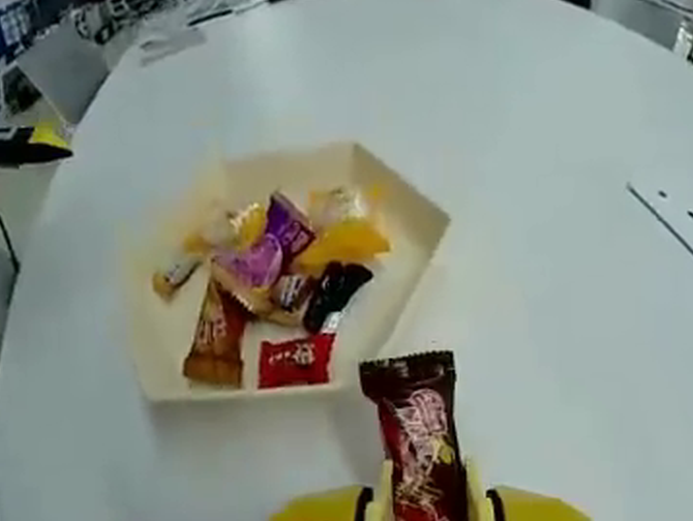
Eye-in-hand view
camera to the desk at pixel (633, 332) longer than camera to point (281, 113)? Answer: Nope
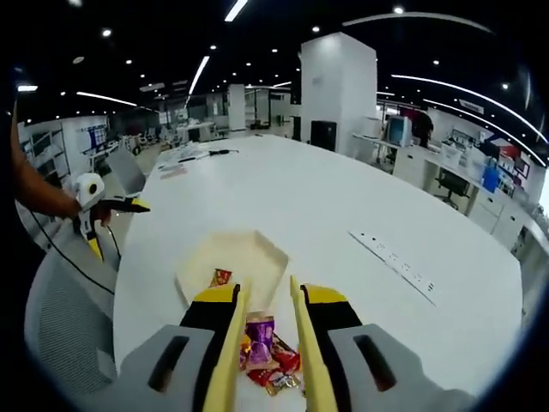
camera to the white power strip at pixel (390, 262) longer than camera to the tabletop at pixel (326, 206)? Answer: Nope
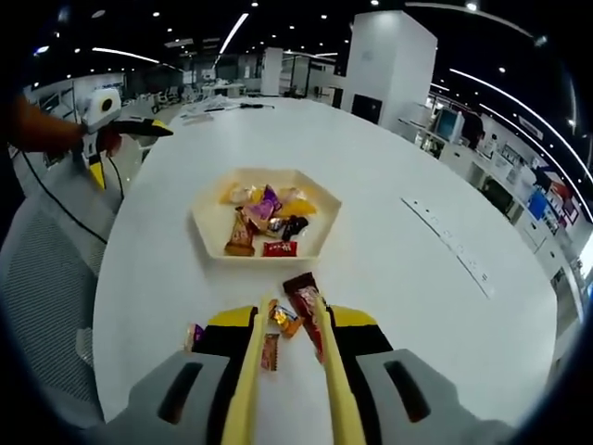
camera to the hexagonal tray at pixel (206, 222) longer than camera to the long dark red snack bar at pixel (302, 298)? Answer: Yep
